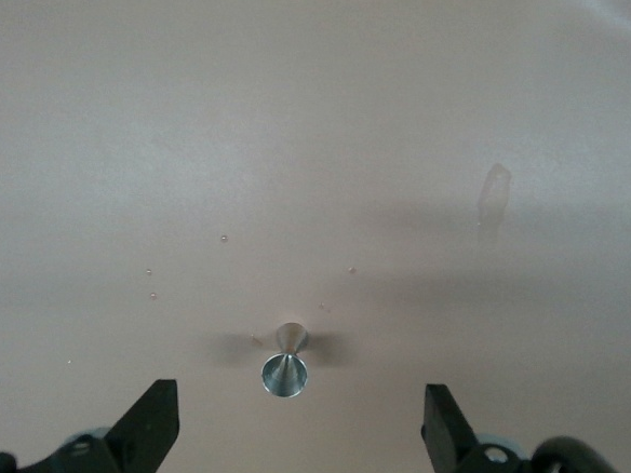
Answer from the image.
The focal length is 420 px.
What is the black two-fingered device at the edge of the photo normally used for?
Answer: Gripping and picking up objects
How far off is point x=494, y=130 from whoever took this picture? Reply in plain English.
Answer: Looks like 515 millimetres.
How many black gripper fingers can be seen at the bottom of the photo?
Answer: There are two black gripper fingers.
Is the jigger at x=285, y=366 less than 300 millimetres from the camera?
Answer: no
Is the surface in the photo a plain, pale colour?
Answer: Yes, it is plain and pale.
